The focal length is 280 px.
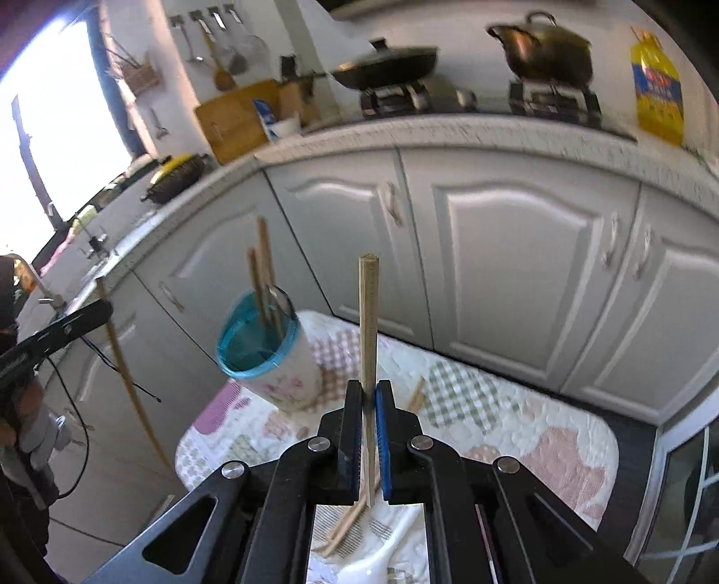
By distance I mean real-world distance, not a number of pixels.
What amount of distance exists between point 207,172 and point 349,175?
69.8 centimetres

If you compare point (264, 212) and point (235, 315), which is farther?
point (264, 212)

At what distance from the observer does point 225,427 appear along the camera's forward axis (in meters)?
0.39

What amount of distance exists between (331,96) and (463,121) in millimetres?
927

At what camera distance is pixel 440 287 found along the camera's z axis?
683mm

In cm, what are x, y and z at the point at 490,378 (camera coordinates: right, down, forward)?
(16.8, 7.9, 33.0)

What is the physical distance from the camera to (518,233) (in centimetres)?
44.0

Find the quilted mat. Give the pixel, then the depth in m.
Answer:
(517,431), 0.271 m

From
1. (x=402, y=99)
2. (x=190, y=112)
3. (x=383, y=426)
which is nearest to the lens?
(x=383, y=426)

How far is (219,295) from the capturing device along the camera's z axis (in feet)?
2.40

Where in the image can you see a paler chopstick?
(369, 333)

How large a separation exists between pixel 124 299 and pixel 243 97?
86.2 centimetres

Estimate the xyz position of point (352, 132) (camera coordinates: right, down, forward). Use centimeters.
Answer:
(-2.1, -36.5, 45.2)

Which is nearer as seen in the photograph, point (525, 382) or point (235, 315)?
point (235, 315)

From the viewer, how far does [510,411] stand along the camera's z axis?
0.29m

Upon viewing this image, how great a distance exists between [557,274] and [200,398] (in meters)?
1.00

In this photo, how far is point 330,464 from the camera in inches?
2.97

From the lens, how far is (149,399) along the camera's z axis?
58.4 cm

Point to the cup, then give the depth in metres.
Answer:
(274, 360), 0.297 metres

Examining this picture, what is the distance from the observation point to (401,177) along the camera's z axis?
50.3cm

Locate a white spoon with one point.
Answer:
(382,557)
